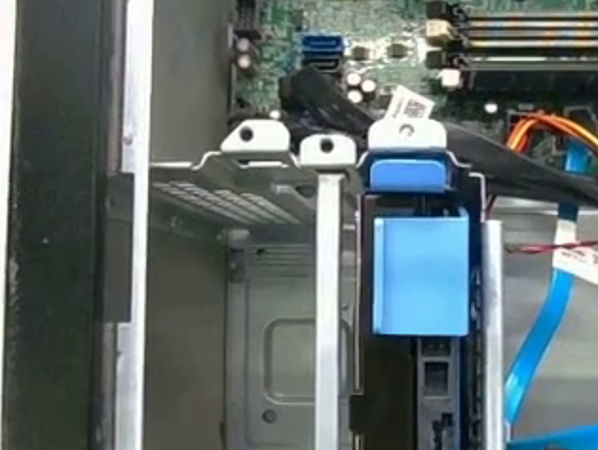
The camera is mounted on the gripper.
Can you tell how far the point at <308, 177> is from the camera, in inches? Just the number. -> 7.3
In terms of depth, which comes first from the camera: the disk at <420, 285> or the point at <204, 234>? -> disk at <420, 285>
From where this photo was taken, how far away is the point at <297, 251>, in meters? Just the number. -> 0.326
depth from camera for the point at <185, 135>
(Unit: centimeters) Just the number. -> 24.0
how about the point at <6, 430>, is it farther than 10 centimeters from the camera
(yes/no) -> Yes.
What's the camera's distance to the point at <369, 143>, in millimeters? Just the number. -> 169
